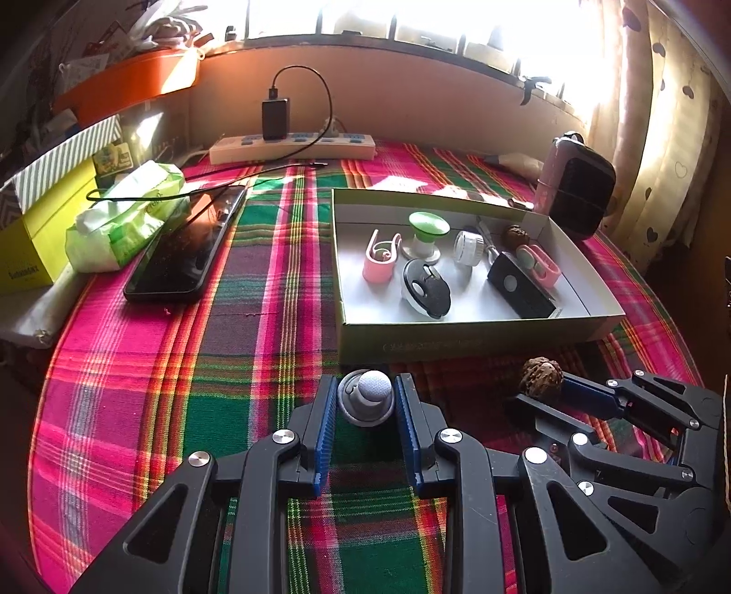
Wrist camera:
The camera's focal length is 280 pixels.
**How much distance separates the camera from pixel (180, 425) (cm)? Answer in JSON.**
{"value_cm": 11.6}

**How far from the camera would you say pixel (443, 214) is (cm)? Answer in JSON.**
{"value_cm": 24.3}

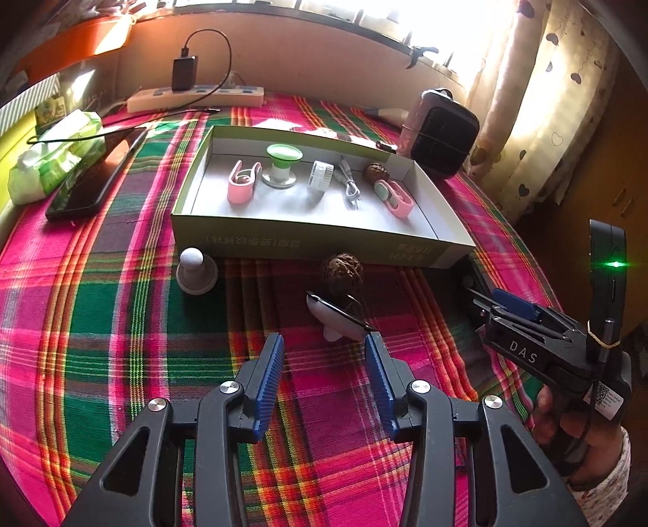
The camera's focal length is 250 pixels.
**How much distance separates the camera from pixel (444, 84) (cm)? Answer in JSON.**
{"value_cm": 47.2}

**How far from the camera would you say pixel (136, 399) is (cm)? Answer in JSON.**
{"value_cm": 9.0}

